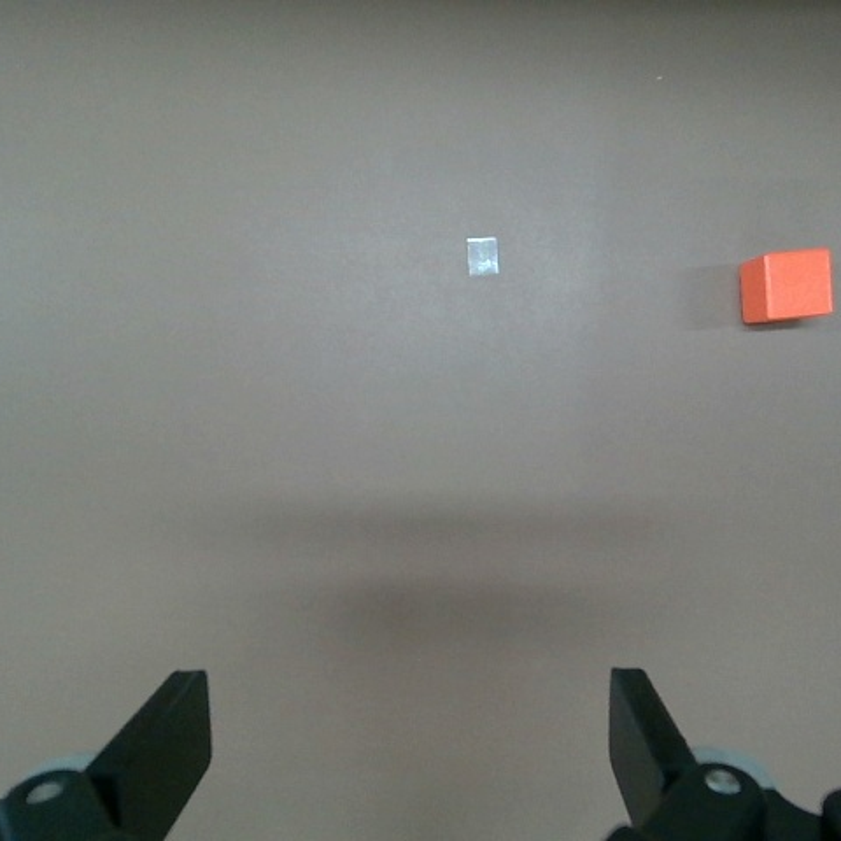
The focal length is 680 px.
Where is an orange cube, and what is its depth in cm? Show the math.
Position in the image: (785, 284)
Edges: (783, 253), (789, 317)
Apparent size = sqrt((789 - 783)^2 + (317 - 253)^2) = 64 px
Actual size ≈ 4.9 cm
Depth = focal length * actual size / apparent size = 680 * 4.9 / 64 = 52.1 cm
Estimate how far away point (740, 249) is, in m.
0.551
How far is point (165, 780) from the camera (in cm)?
12.8
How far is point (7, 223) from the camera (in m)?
0.559
